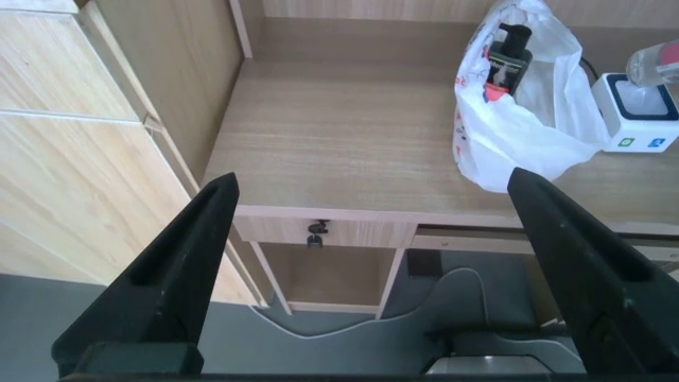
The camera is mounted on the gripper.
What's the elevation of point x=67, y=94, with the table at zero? 143 mm
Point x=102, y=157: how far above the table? 28 mm
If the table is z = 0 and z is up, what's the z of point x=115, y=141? 65 mm
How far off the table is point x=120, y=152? 44 mm
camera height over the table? 414 mm
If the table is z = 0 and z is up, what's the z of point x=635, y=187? 0 mm
